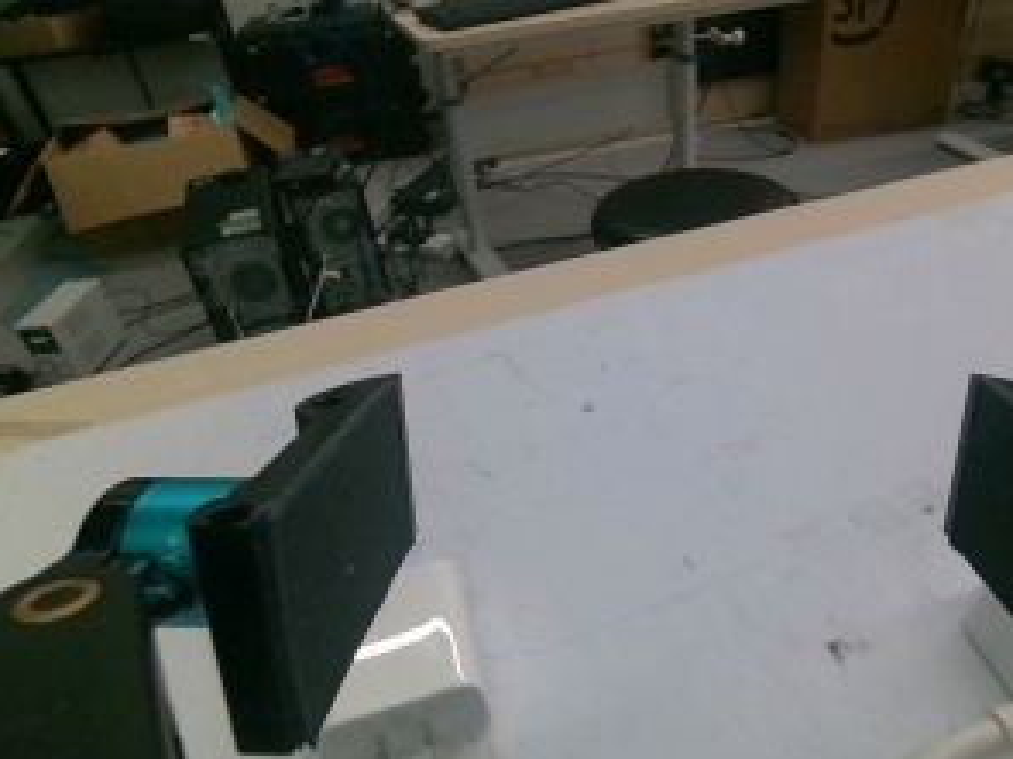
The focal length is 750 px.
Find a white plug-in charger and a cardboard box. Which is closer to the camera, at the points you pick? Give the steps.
White plug-in charger: pixel (410, 709), depth ~ 21.1 cm
Cardboard box: pixel (870, 53), depth ~ 248.3 cm
Depths: 21.1 < 248.3
Answer: white plug-in charger
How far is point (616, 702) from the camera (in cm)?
22.6
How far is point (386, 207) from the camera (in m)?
2.33
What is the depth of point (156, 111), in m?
2.51
